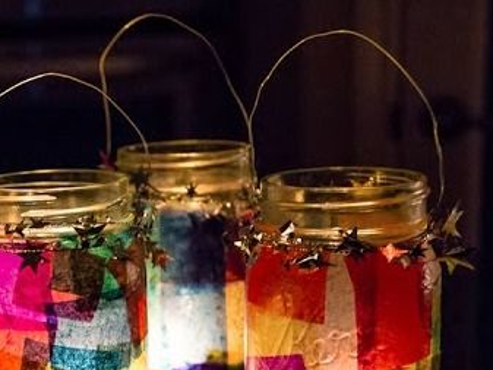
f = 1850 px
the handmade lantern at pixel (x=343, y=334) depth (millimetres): 735
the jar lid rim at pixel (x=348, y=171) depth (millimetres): 793
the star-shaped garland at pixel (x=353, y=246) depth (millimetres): 724
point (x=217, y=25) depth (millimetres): 1057
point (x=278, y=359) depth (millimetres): 751
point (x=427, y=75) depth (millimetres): 1042
